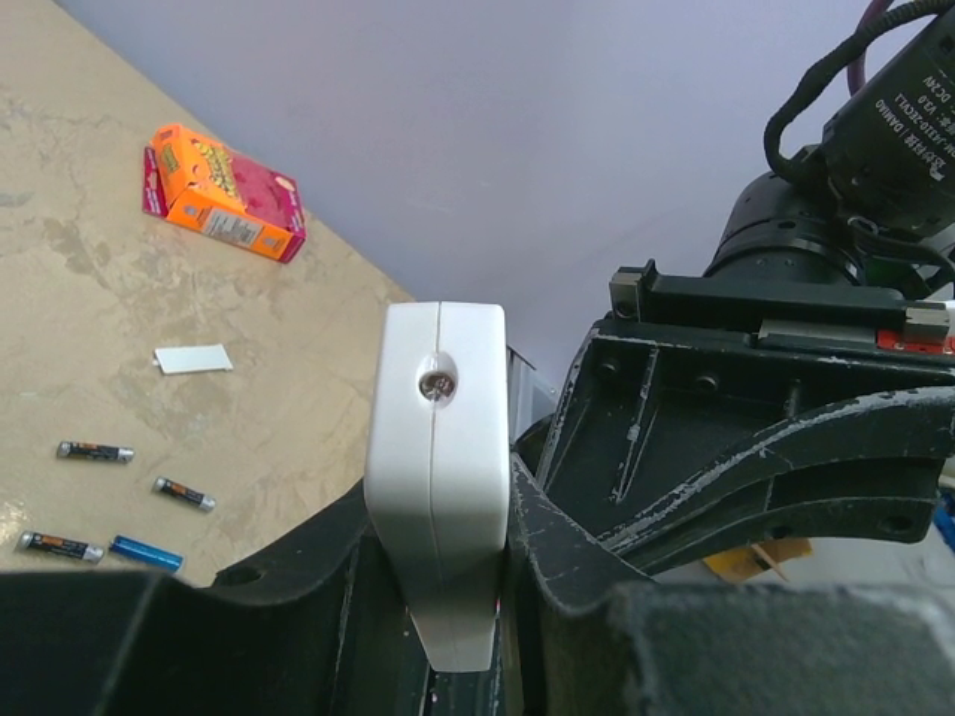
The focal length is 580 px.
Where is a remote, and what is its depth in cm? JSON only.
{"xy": [440, 448], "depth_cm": 7.7}
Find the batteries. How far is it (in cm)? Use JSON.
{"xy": [93, 451], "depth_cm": 38.1}
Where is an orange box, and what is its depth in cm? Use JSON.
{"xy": [224, 194], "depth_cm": 56.7}
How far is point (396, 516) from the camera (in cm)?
8.0
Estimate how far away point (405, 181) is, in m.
0.75
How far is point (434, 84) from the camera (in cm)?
68.1
